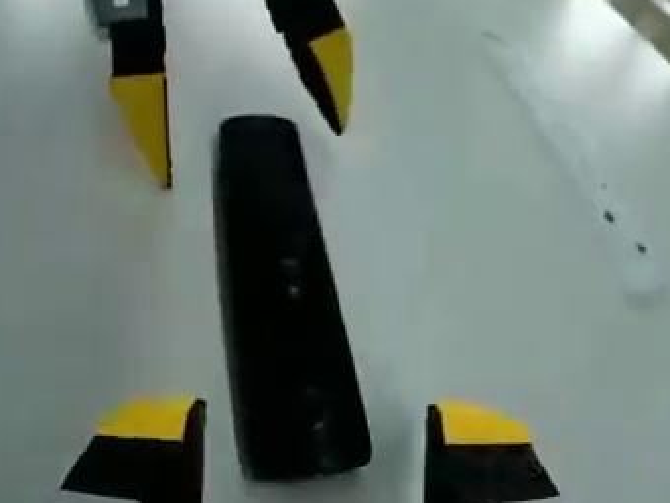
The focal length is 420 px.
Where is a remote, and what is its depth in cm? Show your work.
Pixel: (284, 285)
Edges: (221, 307), (336, 288)
Size in pixels = sqrt((336 - 221)**2 + (307 - 288)**2) = 117 px
Real size ~ 4.2 cm
Depth = focal length * real size / size in pixels = 420 * 4.2 / 117 = 15.1 cm
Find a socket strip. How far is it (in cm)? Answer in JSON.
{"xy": [574, 168], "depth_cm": 24.4}
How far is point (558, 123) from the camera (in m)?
0.276
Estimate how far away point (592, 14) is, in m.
0.550
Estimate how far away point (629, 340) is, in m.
0.165
